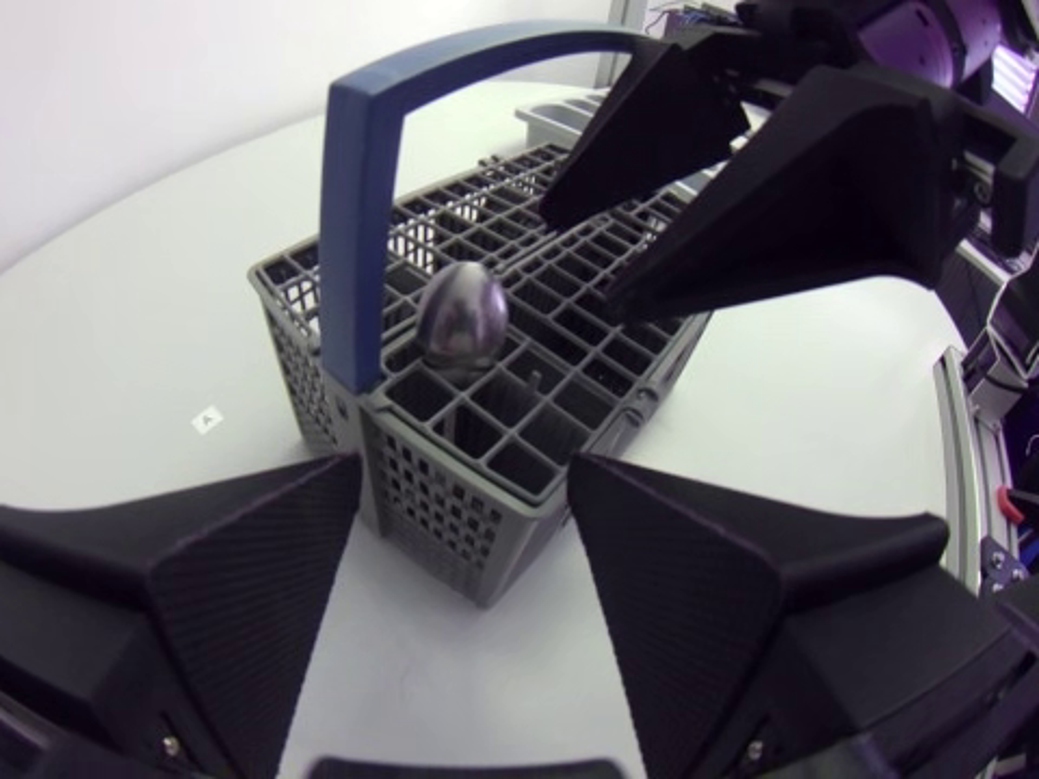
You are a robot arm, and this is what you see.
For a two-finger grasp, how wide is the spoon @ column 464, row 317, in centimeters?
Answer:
2.8cm
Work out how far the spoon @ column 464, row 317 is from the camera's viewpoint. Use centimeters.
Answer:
14.7cm
